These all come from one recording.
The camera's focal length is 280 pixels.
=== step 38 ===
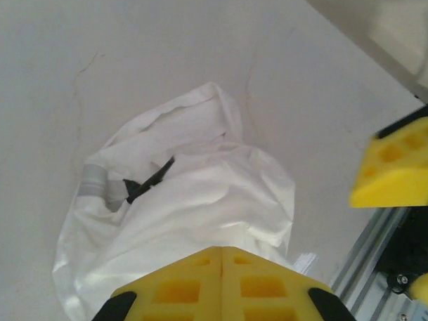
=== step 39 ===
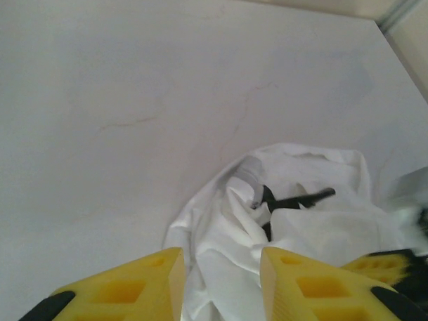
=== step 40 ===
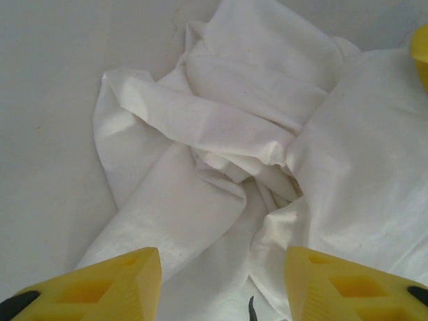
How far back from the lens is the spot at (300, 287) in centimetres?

7.8 centimeters from the camera.

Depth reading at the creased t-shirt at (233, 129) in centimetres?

Somewhere near 18.2 centimeters.

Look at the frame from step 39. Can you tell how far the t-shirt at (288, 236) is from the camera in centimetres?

27.4 centimeters, roughly.

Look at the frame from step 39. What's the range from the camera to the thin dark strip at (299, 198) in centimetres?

I'd estimate 30.9 centimeters.

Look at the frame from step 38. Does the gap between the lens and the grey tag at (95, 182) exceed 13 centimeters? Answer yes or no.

yes

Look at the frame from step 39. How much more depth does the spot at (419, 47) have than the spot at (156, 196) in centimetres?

35.0 centimeters.

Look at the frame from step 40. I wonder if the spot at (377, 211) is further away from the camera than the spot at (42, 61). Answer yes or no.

no

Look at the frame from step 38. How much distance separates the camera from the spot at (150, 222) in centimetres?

27.6 centimeters.

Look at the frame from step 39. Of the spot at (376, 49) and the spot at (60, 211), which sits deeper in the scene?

Farther: the spot at (376, 49)

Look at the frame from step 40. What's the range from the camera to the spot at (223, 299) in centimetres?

Roughly 17.9 centimeters.

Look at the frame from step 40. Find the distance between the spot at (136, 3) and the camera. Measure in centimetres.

Its depth is about 24.4 centimeters.

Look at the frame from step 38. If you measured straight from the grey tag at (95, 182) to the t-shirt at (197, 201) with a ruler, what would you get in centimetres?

Around 12.1 centimeters.

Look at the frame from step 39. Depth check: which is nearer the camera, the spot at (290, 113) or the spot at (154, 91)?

The nearer one is the spot at (154, 91).

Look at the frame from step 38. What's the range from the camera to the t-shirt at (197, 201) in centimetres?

Roughly 28.4 centimeters.

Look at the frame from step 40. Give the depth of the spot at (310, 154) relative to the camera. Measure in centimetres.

That's 16.3 centimeters.

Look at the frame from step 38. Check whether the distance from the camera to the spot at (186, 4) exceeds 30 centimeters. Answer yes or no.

yes

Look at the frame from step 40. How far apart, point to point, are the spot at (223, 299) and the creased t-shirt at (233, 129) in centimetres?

About 11.0 centimeters.

